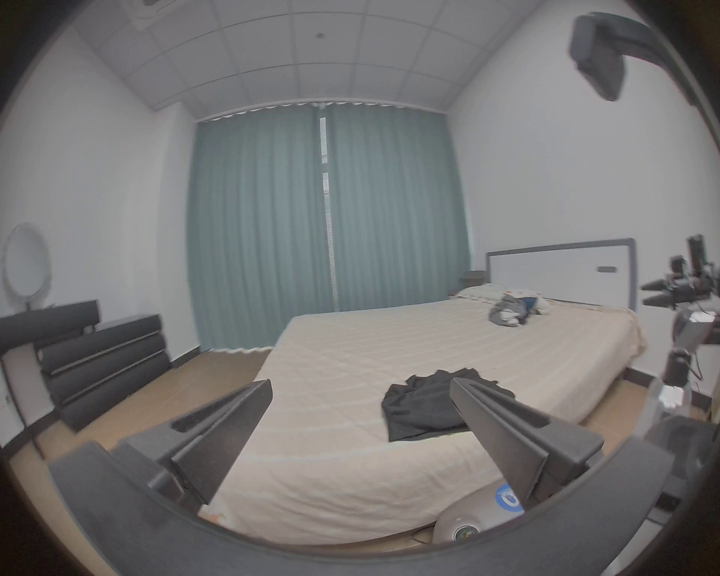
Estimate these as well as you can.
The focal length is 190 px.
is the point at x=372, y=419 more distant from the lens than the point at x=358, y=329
no
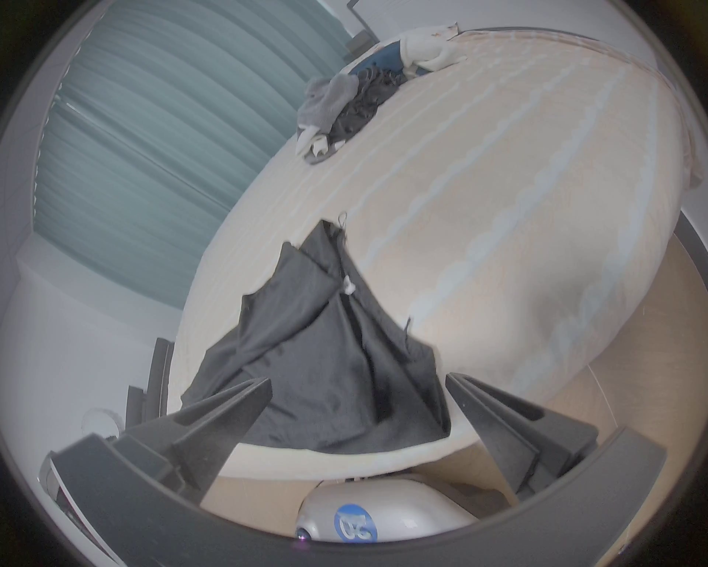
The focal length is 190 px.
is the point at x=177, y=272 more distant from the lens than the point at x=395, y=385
yes
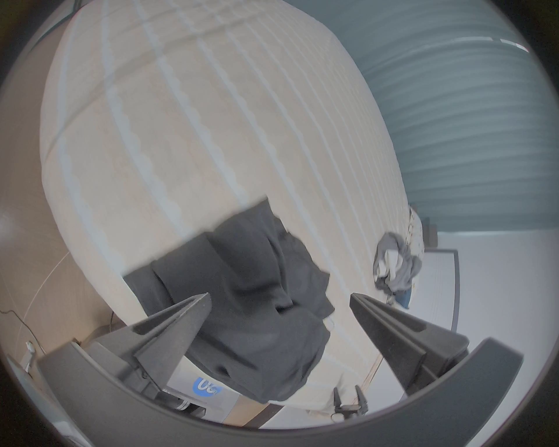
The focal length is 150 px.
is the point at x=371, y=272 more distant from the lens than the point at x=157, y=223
yes
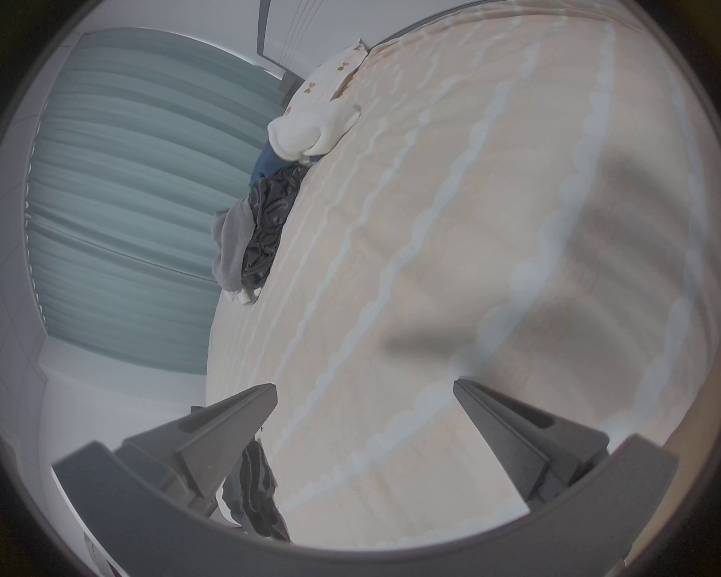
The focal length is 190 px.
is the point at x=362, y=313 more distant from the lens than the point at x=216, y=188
no
